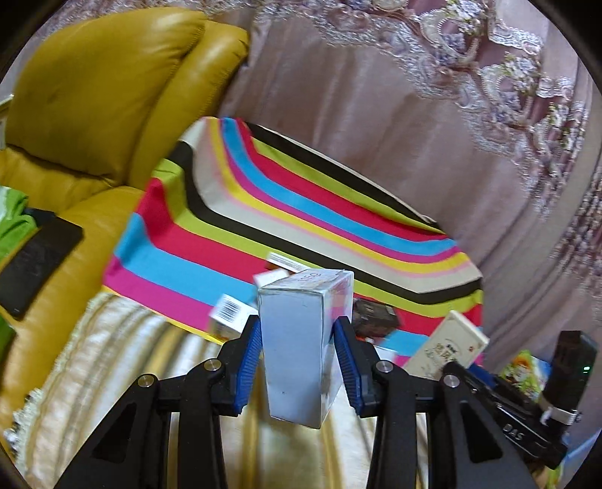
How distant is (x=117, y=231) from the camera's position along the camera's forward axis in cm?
26.6

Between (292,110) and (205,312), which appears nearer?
(205,312)

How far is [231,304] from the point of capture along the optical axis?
0.253 m

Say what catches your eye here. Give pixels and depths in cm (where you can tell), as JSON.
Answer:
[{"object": "silvery box", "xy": [297, 345], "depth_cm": 10.7}, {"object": "yellow sofa", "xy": [94, 94]}]

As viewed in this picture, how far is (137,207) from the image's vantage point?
0.268 m

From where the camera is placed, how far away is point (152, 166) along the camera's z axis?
13.89 inches

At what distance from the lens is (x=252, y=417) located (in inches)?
5.73

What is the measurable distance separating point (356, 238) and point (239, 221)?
0.344 meters

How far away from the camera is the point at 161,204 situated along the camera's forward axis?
1.015 ft

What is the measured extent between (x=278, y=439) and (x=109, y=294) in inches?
8.90

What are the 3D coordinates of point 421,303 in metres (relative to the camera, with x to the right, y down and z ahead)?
(0.332, 0.120, 0.541)

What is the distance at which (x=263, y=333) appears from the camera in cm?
11.2

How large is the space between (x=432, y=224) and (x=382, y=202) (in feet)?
0.762

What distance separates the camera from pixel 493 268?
0.623m

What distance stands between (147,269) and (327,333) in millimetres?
277

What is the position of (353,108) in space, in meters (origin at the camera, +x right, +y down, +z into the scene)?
(0.163, -0.432, 0.550)

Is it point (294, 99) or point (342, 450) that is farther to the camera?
point (294, 99)

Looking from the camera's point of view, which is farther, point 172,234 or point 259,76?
point 259,76
